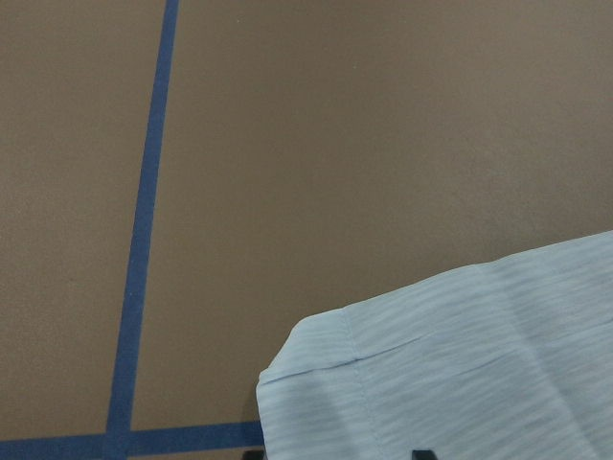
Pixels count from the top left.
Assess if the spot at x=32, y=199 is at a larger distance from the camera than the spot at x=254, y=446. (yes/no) Yes.
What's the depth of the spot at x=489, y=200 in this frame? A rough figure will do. Approx. 27 cm.
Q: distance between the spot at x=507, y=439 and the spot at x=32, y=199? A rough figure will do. Approx. 27 cm.
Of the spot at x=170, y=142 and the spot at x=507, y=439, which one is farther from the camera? The spot at x=170, y=142.
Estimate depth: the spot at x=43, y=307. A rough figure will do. Approx. 21 cm.
